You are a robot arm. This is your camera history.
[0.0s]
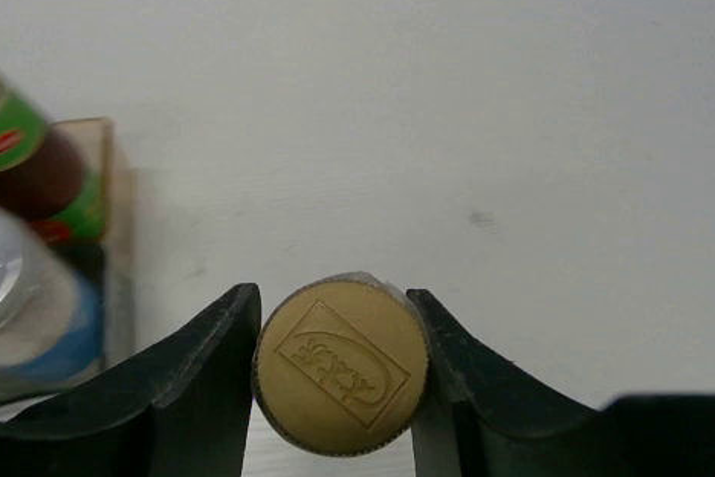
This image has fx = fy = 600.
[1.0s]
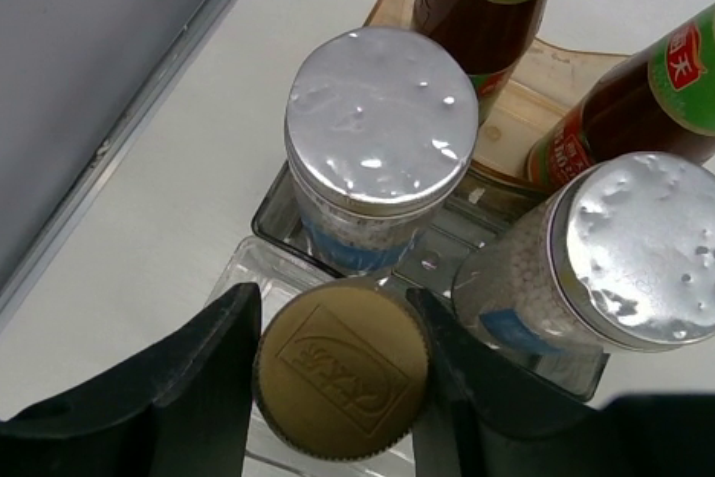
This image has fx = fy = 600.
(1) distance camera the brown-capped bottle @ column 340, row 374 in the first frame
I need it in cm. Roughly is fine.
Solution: About 10 centimetres.
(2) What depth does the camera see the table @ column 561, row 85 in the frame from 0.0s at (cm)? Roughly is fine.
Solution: 46 centimetres or so.
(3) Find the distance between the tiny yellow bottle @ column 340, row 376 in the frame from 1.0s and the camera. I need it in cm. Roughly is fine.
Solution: Roughly 10 centimetres from the viewpoint.
